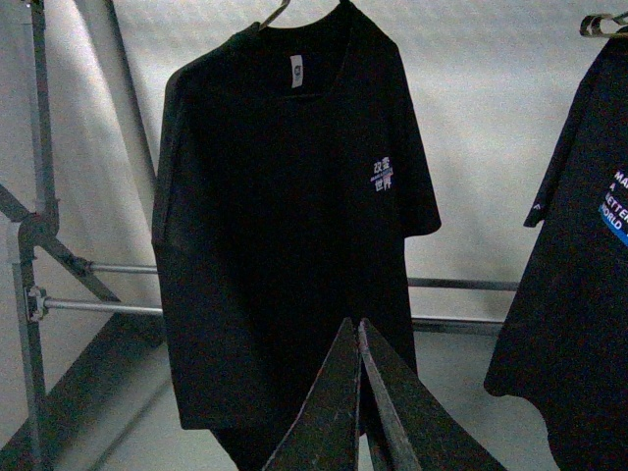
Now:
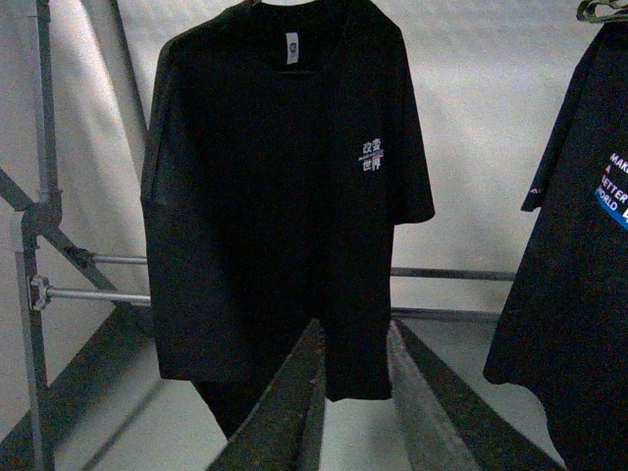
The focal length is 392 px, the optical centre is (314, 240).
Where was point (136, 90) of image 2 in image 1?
[134, 97]
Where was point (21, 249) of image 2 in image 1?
[17, 261]
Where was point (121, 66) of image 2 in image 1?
[117, 71]
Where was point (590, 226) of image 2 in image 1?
[593, 243]
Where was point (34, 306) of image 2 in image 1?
[32, 317]
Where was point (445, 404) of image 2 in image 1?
on the gripper
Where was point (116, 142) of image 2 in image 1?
[113, 148]
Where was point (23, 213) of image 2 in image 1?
[19, 224]
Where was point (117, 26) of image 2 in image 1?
[113, 31]
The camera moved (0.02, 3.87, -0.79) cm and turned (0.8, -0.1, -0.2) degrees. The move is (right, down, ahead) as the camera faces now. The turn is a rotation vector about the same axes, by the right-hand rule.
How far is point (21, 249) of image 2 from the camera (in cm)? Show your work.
In image 1: (17, 261)
Lens distortion: small
Corrected for the turn = (17, 261) rotated by (-0.8, 0.1, 0.2) degrees = (18, 265)
Disparity in y = 265 - 249 = 16 px
Pixels from centre = 265 - 240 = 25 px
Depth = (focal length * move down - pixels from centre * move ahead) / disparity = (392 * 3.87 - 25 * (-0.79)) / 16 = (1517.04 - (-19.75)) / 16 = 1536.79 / 16 = 96.0 cm
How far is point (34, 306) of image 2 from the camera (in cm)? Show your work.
In image 1: (32, 317)
Lens distortion: small
Corrected for the turn = (32, 317) rotated by (-0.8, 0.1, 0.2) degrees = (32, 322)
Disparity in y = 322 - 306 = 16 px
Pixels from centre = 322 - 240 = 82 px
Depth = (focal length * move down - pixels from centre * move ahead) / disparity = (392 * 3.87 - 82 * (-0.79)) / 16 = (1517.04 - (-64.78)) / 16 = 1581.82 / 16 = 98.9 cm
